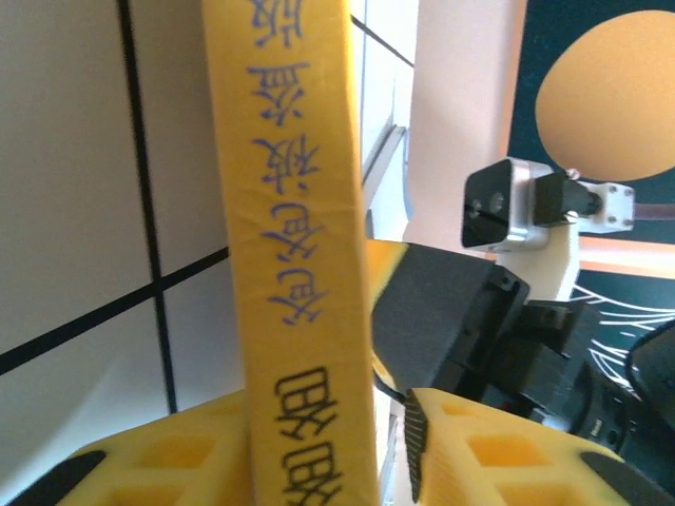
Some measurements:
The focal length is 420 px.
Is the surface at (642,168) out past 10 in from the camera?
Yes

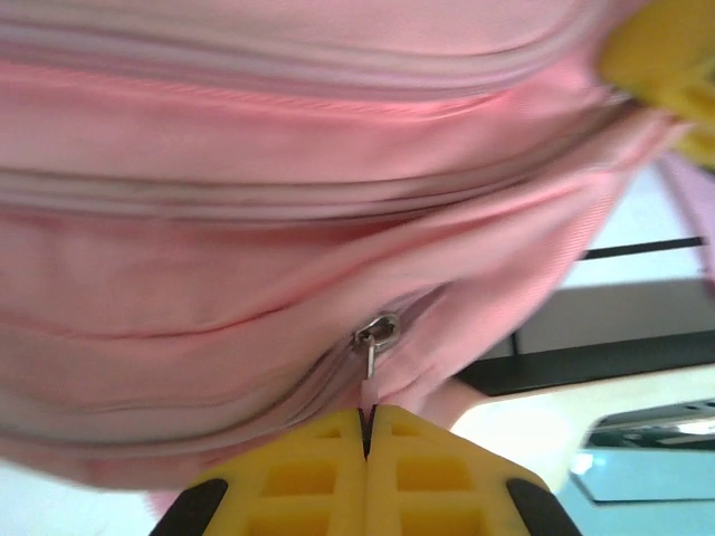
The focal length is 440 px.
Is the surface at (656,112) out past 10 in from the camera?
No

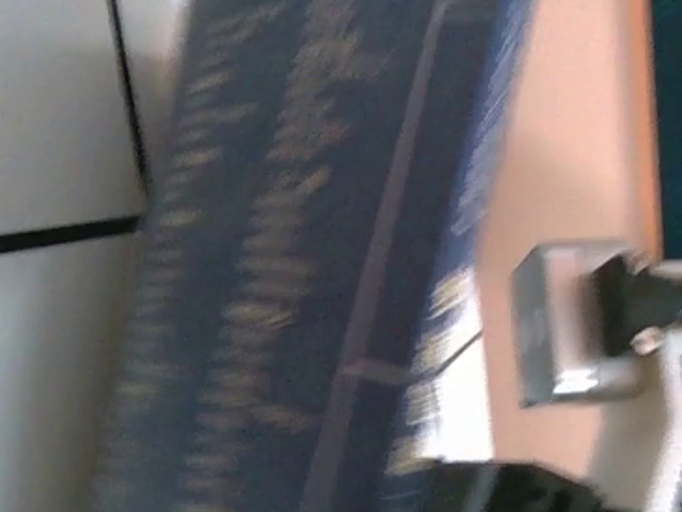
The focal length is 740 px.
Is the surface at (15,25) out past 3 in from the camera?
Yes

